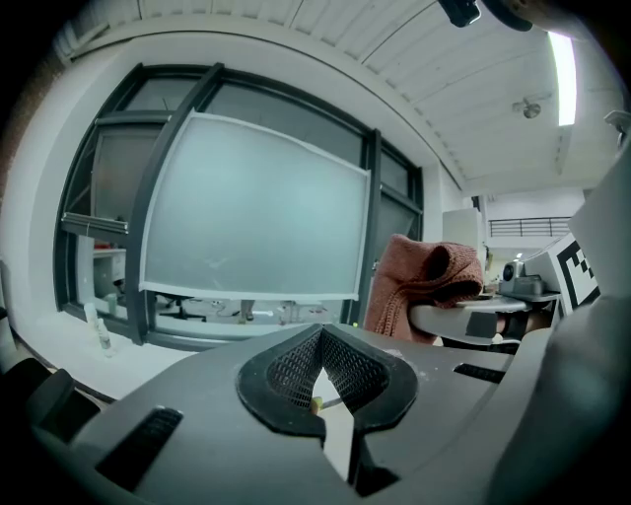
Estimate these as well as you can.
- Any idea how far point (240, 259) is from point (294, 275) in cm?
= 40
- Tell me if point (374, 252) is beyond 300cm from the camera.
= No
- depth from camera for point (447, 178)
Report lengths in cm.
= 165
- Point (341, 119) is how far from the camera in cm?
= 125
- What depth does the camera see point (240, 259) at in cm?
= 91
- depth of point (351, 243)
Report lengths in cm.
= 130
